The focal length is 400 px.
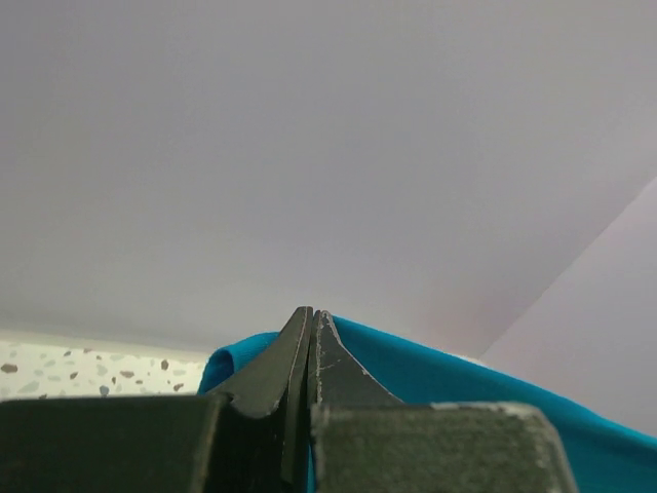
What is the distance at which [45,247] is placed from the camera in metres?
0.536

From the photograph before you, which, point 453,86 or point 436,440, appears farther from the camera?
point 453,86

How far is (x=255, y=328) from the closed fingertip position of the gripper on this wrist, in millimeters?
622

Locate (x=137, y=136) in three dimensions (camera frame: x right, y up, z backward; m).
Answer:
(-0.242, 0.139, -0.484)

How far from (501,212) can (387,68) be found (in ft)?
1.208

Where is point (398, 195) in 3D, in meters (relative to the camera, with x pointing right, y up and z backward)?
(0.104, 0.088, -0.652)

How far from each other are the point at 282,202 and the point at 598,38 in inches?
20.70

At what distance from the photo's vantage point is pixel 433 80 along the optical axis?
0.549 m

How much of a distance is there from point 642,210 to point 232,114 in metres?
0.840

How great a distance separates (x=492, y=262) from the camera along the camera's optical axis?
827mm

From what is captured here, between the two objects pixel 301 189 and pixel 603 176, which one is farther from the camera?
pixel 603 176

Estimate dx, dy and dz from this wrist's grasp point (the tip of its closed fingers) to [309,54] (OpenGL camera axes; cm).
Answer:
(-2.3, 26.1, -33.6)

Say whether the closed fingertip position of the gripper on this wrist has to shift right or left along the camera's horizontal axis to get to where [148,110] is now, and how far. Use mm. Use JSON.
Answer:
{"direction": "left", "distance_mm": 213}

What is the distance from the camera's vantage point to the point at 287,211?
61.0 cm

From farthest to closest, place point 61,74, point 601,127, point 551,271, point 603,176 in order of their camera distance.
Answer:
point 551,271
point 603,176
point 601,127
point 61,74

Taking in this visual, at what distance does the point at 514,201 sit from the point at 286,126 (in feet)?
1.492

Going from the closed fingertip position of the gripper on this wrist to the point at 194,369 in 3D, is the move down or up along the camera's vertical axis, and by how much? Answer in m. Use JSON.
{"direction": "down", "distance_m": 0.184}

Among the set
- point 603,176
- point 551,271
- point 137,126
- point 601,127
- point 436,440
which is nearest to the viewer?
point 436,440

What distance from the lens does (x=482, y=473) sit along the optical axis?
30 millimetres

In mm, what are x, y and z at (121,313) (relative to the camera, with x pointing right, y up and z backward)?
(-343, -103, -638)

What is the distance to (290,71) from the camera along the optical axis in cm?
48.9

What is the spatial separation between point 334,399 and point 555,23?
662mm

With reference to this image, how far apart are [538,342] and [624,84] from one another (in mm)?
572

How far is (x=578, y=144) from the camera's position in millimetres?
696

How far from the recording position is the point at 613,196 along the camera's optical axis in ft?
2.661

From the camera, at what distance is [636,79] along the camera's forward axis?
649mm
